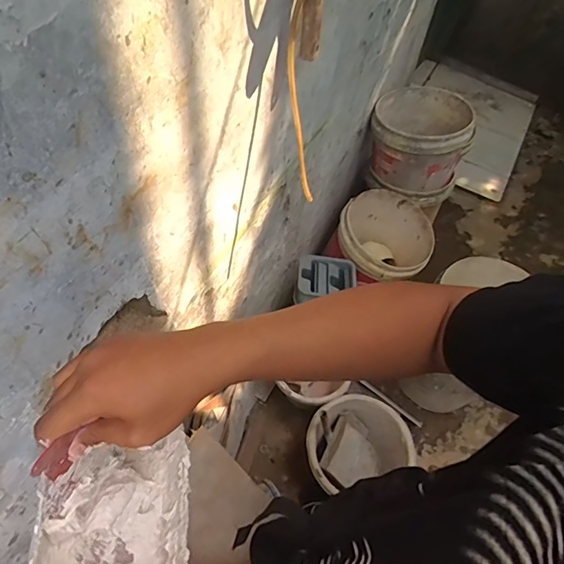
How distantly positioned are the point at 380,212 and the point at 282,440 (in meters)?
0.87

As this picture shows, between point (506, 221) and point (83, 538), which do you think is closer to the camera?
point (83, 538)

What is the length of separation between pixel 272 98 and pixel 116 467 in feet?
2.04

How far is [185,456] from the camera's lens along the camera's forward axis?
1.344ft

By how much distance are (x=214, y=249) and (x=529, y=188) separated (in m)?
2.27

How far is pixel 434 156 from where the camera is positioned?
151.2 centimetres

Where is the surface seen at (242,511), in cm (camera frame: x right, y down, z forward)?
(-9.4, 53.4, 106.3)

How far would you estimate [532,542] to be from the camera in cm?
24.1

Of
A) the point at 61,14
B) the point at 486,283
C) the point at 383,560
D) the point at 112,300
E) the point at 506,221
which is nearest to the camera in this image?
the point at 61,14

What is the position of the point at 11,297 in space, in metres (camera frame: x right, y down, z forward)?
(-0.262, 0.015, 0.422)

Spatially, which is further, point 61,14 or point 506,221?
point 506,221

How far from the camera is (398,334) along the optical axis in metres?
0.37

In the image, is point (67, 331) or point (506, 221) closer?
point (67, 331)

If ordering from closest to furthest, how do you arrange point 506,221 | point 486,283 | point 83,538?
point 83,538 → point 486,283 → point 506,221

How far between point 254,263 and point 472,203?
1.64 meters

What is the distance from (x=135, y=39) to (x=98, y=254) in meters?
0.24

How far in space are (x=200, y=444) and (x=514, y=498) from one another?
30.91 inches

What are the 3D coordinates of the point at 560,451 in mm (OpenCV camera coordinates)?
(164, 100, 277)

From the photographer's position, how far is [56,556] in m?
0.36

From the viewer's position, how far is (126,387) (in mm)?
308

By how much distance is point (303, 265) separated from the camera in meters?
1.46

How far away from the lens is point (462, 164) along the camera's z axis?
2483 mm

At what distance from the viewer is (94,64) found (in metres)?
0.38
